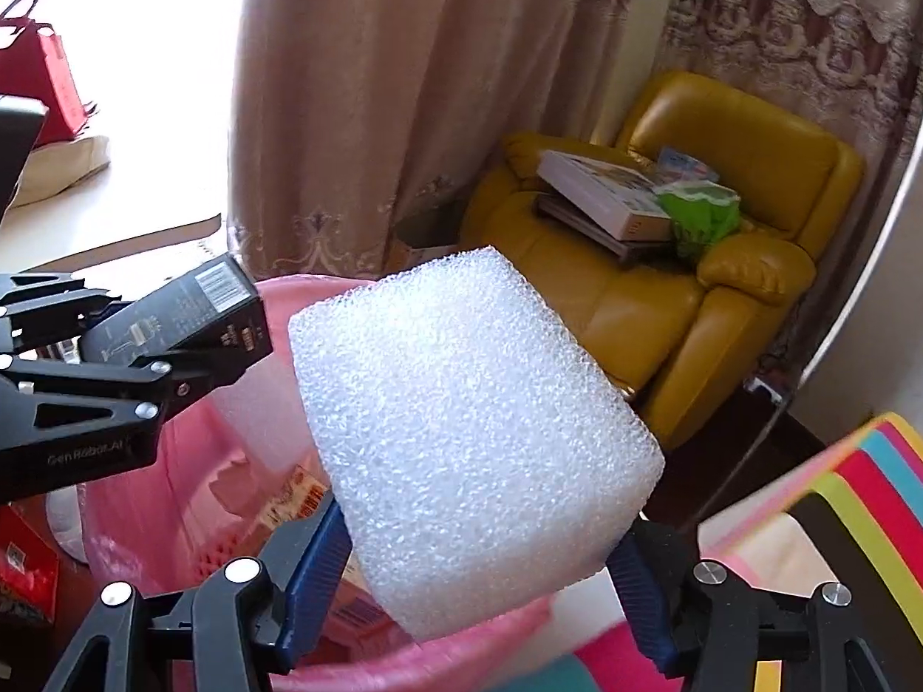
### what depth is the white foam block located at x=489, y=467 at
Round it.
around 8 centimeters

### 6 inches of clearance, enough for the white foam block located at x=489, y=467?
yes

